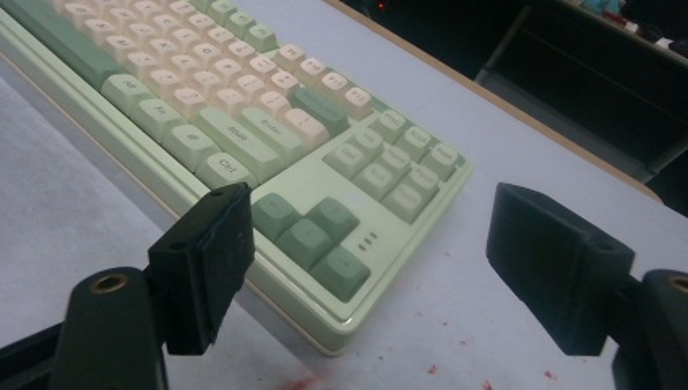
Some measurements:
| measured depth of pixel column 135, row 70 | 184mm |
| point-to-point distance pixel column 500, row 67–pixel column 657, row 182 | 738mm |
| depth of pixel column 477, row 106 | 382mm |
| pixel column 500, row 67 vs pixel column 318, row 114 nearer | pixel column 318, row 114 |
